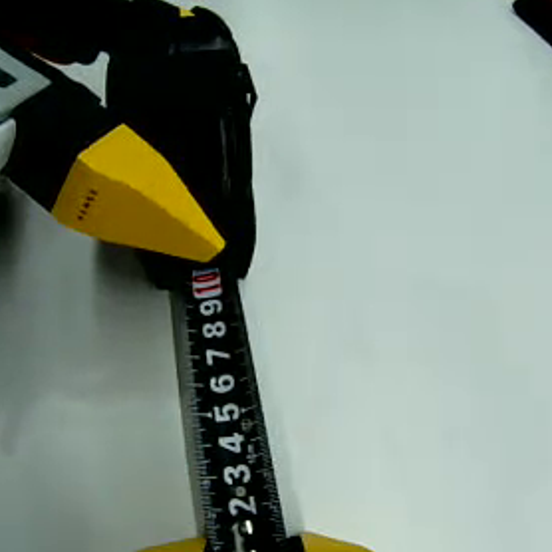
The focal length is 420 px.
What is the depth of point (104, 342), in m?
0.15
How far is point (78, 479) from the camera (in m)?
0.13
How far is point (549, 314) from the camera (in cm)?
15.3
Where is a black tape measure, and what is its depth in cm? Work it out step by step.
Position in the image: (229, 443)
Edges: (187, 430), (263, 417)
Size in the image = sqrt((263 - 187)^2 + (430 - 417)^2) = 77 px
Real size: about 2.3 cm
Depth = focal length * real size / size in the image = 420 * 2.3 / 77 = 12.5 cm
